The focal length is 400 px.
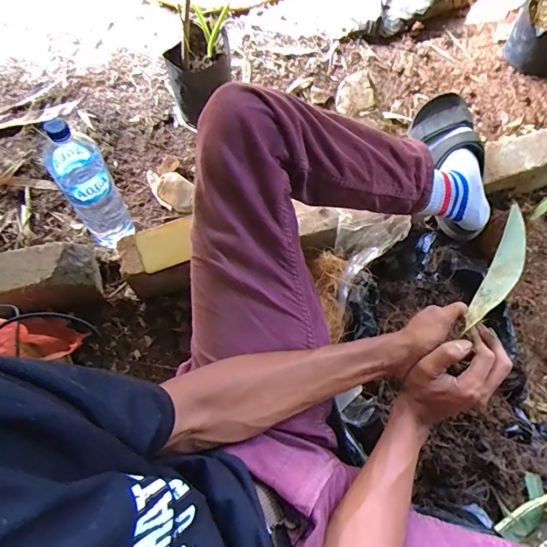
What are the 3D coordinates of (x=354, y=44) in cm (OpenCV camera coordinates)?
(22.2, -62.9, 111.2)

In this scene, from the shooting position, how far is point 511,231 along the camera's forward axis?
0.449 metres

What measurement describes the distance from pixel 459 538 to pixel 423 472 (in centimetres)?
29.3

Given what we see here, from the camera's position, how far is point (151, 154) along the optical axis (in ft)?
3.237

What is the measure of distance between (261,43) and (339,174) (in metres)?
0.756

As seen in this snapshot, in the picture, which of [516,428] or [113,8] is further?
[113,8]

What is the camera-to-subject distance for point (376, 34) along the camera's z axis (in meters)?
1.118

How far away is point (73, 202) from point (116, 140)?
0.353 metres

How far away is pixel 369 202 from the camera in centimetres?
58.3

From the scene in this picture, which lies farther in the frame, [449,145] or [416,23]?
[416,23]

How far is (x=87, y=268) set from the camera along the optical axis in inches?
28.45

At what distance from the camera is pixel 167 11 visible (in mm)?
1149

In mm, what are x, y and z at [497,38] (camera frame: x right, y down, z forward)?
(667, -699, 1205)

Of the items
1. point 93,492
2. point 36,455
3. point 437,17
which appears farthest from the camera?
point 437,17

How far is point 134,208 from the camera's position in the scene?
945 mm

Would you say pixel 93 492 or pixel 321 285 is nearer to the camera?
pixel 93 492

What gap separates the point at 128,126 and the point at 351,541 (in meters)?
0.976

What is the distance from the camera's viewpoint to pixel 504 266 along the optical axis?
0.449 metres

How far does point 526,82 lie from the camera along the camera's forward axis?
114.2 cm

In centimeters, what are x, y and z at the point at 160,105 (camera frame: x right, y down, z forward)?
(-28.5, -42.4, 102.4)

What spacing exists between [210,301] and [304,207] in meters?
0.313

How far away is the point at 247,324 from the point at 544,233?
31.49 inches

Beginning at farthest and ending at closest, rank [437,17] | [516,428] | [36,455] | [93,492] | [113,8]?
[437,17]
[113,8]
[516,428]
[93,492]
[36,455]
